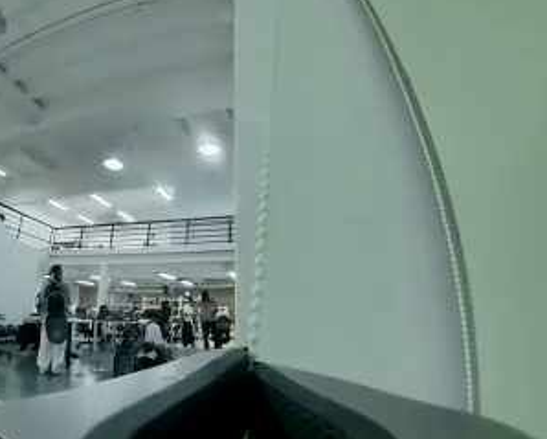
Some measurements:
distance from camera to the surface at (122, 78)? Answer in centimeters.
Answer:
Approximately 164.9 cm
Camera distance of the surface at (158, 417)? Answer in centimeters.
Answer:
Approximately 6.0 cm
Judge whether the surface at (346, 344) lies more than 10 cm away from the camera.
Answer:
Yes
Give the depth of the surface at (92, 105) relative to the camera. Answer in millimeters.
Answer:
Approximately 1677 mm
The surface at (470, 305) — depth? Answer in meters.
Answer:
Approximately 0.241 m
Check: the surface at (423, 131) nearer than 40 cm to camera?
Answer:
Yes
